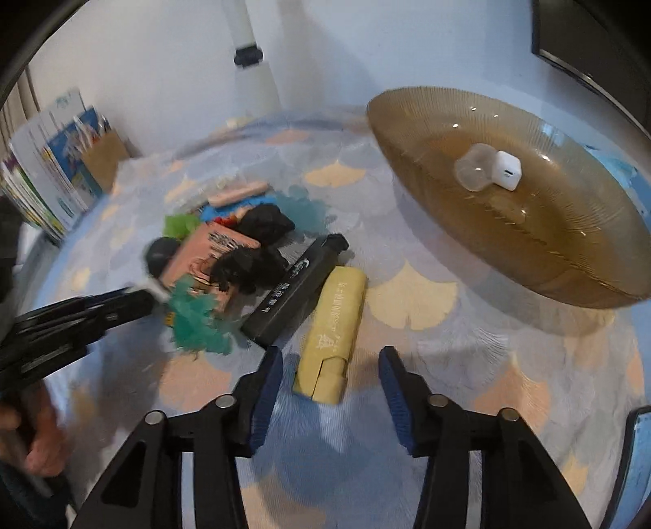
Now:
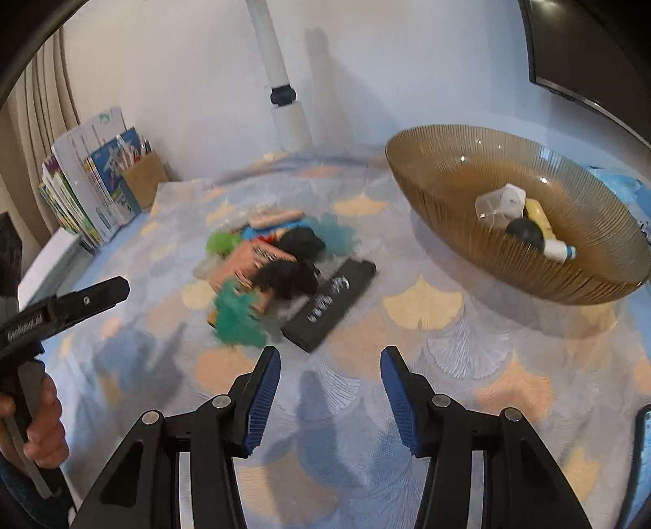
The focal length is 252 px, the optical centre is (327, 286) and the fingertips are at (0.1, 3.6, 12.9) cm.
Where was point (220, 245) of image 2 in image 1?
[177, 229]
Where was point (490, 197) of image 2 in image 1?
[484, 168]
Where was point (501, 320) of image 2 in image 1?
[499, 317]
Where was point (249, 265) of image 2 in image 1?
[205, 255]
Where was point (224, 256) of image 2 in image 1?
[181, 243]
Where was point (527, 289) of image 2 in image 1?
[526, 282]
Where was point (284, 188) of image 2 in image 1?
[248, 158]
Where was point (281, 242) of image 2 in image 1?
[242, 224]
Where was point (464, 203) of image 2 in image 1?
[454, 174]
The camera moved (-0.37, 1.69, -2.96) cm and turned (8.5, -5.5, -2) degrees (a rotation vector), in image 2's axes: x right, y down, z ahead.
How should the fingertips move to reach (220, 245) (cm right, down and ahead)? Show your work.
Same point in image 1: (177, 229)
Lens distortion: too large to triangulate
Depth by eye: about 22.1 cm
Right of the camera: about -10.2 cm
Down from the camera: about -3.9 cm
From the fingertips = (right, down, depth) - fingertips = (-10.2, -3.9, 22.1) - (0.1, 3.6, 12.9) = (-10.3, -7.5, 9.2) cm
Would closing now pinch that exact spot? no
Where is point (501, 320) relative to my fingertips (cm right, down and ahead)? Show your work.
Same point in image 1: (499, 317)
Lens distortion: noticeable, but triangulation still works here
With the camera's turn undone = (499, 317) rotated by (-8.5, 5.5, 2) degrees = (542, 367)
Shift in y = 367 - 320 = 47 px
Pixels from centre = 367 - 286 = 81 px
Depth = (focal length * move down - pixels from centre * move ahead) / shift = (252 * 1.69 - 81 * (-2.96)) / 47 = (425.88 - (-239.76)) / 47 = 665.64 / 47 = 14.2 cm
Right of the camera: about 12.0 cm
Down from the camera: about 2.4 cm
From the fingertips = (right, down, depth) - fingertips = (12.0, 2.4, 14.2) - (0.1, 3.6, 12.9) = (11.9, -1.2, 1.3) cm
Would closing now pinch that exact spot? no
